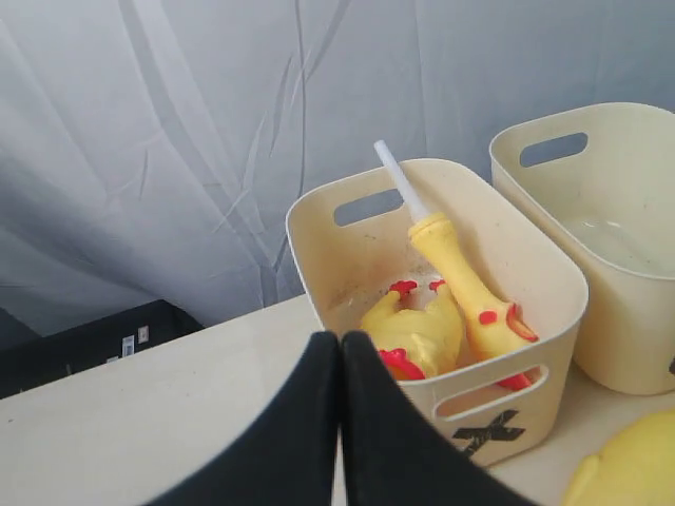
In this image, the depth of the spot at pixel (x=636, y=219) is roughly 57.0 centimetres.
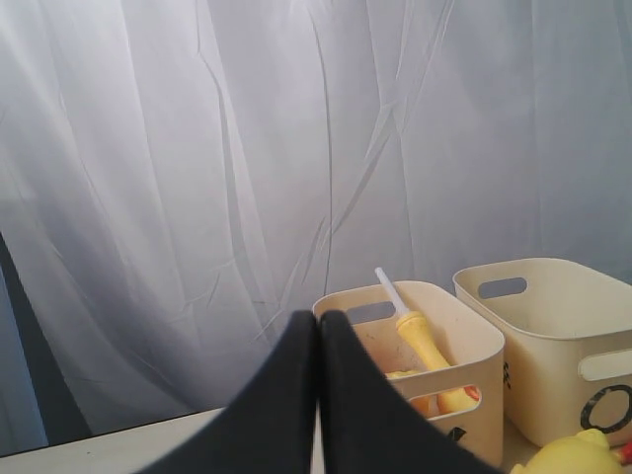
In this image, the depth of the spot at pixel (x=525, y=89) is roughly 85.4 centimetres.
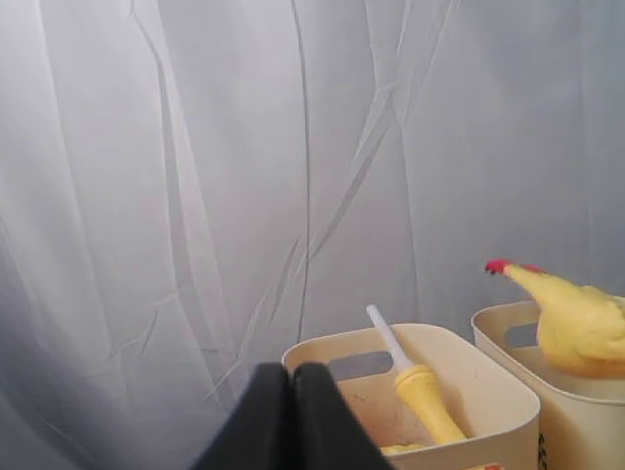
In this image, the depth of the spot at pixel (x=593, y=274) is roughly 93.1 centimetres.
